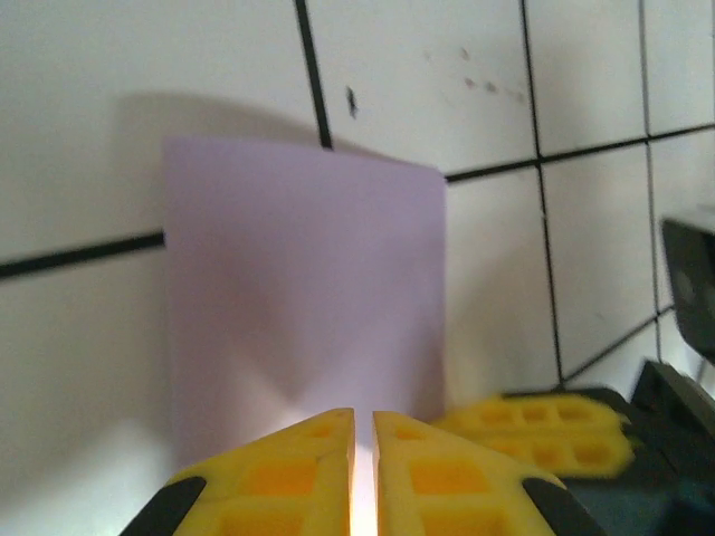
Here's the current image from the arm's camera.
Question: Can you tell me whether the point at [583, 336] or the point at [496, 410] is closer to the camera?
Answer: the point at [496, 410]

Question: Using depth, how far is the point at [583, 336] from the point at [496, 410]?
Answer: 8.4 centimeters

Question: The point at [453, 239] is how far from the camera?
Answer: 15.5 centimeters

